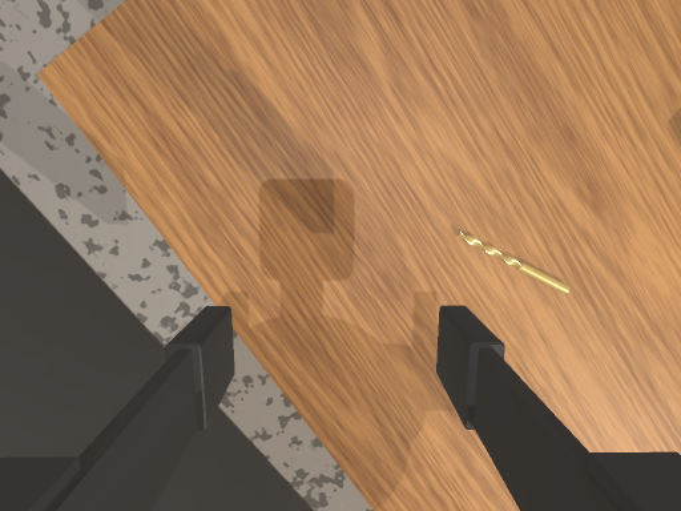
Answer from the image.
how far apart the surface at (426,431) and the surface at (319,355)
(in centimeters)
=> Around 6.6 cm, point to point.
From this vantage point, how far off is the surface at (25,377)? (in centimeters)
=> 39.5 cm or so.
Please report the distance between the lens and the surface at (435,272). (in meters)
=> Roughly 0.180 m from the viewpoint.
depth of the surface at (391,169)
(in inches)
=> Around 6.8 in.
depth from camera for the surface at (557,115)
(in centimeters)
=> About 16.7 cm.
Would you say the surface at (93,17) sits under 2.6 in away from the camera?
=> no
